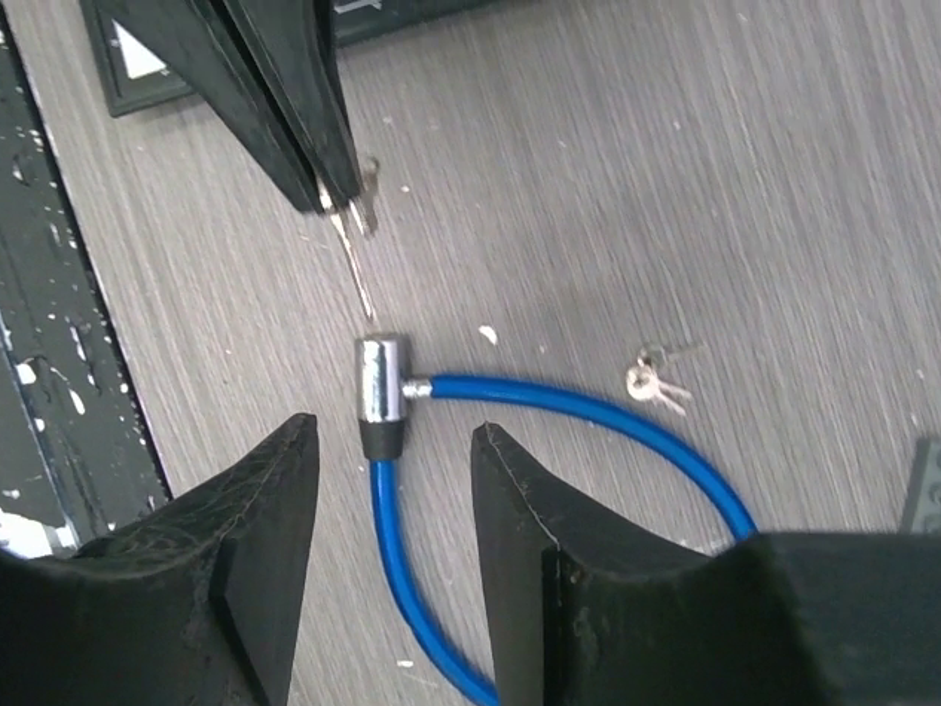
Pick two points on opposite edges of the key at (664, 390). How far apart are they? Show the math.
Physical span ≈ 3.3 cm
Edges: (627, 378), (690, 399)
Span in pixels = √((690 − 627)² + (399 − 378)²) = 66 px
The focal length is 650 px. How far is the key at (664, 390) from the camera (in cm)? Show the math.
Distance = focal length × physical span ÷ span in pixels = 650 × 3.3 ÷ 66 = 32.5 cm
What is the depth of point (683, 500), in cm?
32.0
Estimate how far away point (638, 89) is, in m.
0.301
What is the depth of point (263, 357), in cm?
33.8
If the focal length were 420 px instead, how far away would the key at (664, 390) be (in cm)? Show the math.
Distance = focal length × physical span ÷ span in pixels = 420 × 3.3 ÷ 66 = 21.0 cm
